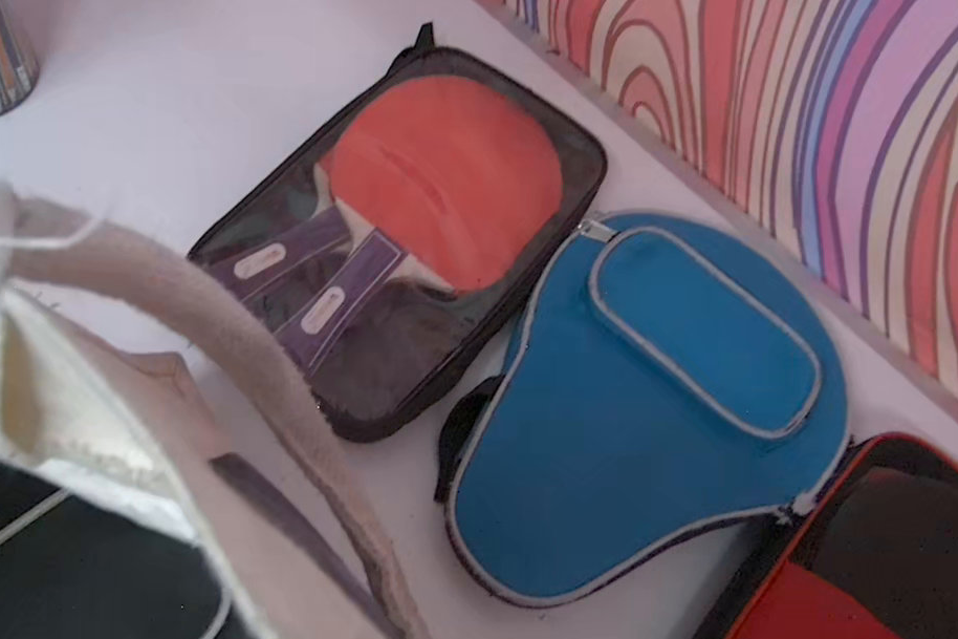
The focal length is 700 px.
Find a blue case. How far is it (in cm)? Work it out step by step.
Pixel: (663, 425)
Endpoints: (506, 367), (813, 503)
Size in the image = √((813 - 506)² + (503 - 367)²) = 336 px
Actual size ≈ 18.7 cm
Distance = focal length · actual size / size in the image = 700 · 18.7 / 336 = 39.0 cm
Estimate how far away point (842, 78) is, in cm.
46.1
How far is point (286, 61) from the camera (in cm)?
54.2
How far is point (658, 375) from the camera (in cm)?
43.1
